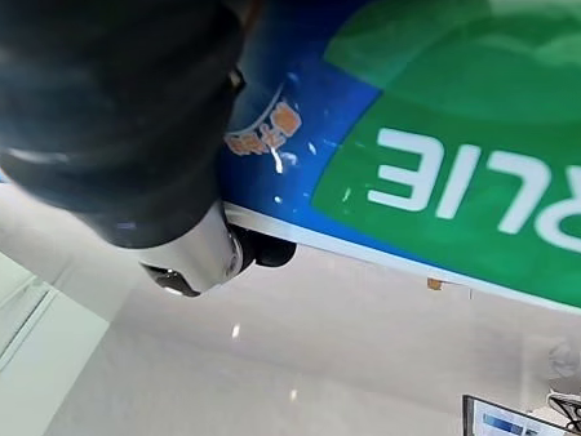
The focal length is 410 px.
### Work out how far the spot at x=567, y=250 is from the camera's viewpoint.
~3.0 in

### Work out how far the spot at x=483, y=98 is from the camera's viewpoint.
~3.1 in

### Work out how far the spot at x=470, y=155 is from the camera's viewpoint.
~3.2 in

